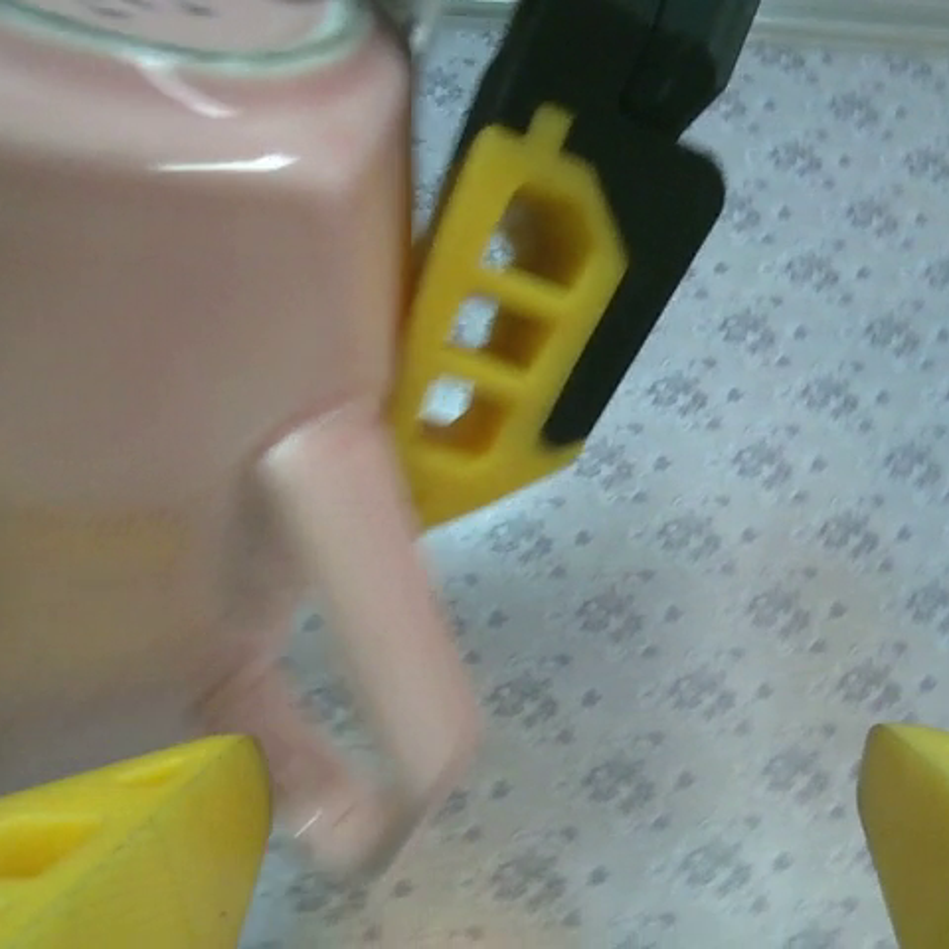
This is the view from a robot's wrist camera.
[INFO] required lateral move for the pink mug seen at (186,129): left
